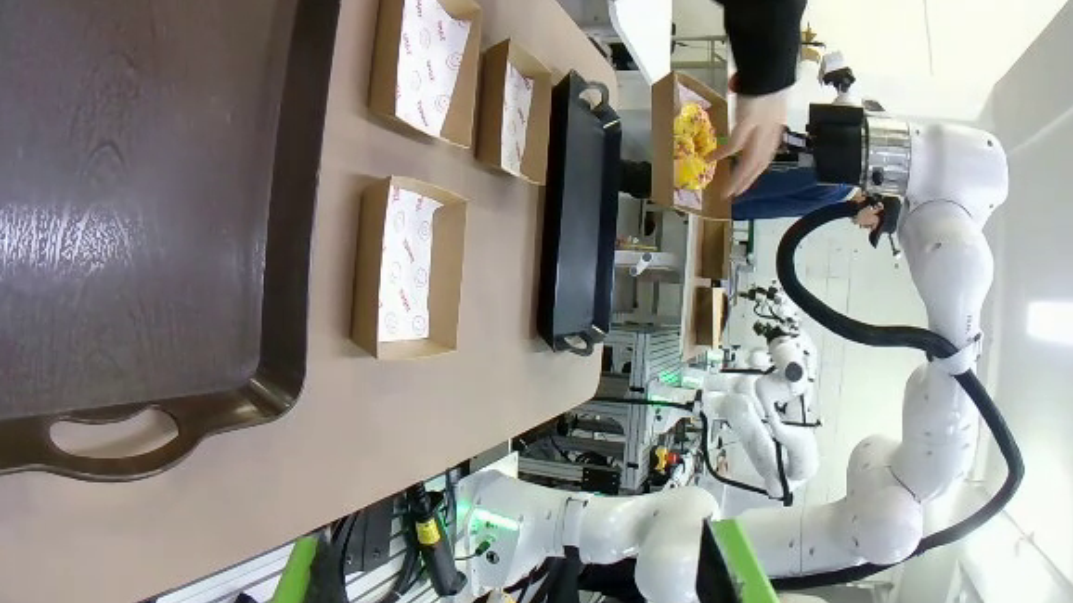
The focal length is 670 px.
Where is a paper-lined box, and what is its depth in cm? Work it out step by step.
Location: (411, 242)
Edges: (401, 358), (416, 181)
Span in the image = √((416 - 401)² + (358 - 181)²) = 178 px
Actual span ≈ 15.7 cm
Depth = focal length × actual span / span in the image = 670 × 15.7 / 178 = 59.1 cm
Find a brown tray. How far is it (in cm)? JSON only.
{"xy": [147, 10], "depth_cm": 29.7}
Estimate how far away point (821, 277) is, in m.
4.821
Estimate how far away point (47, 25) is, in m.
0.241
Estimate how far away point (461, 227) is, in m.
0.629
